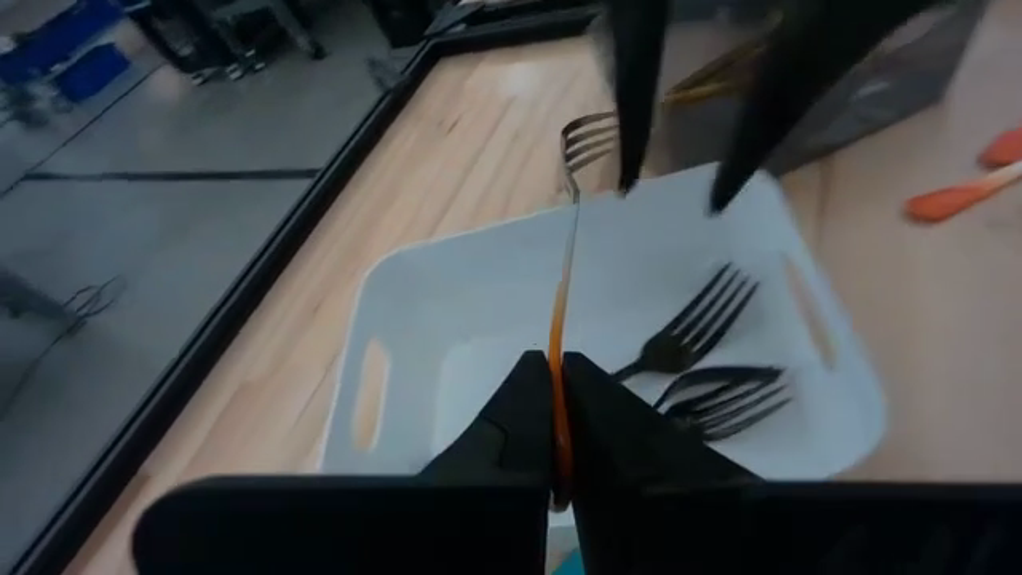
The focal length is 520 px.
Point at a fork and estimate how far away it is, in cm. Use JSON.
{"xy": [693, 333], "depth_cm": 26.3}
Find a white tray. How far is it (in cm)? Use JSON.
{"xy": [455, 297], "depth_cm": 29.0}
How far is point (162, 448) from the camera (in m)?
0.351
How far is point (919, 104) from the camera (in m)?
0.305
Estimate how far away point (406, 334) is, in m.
0.279
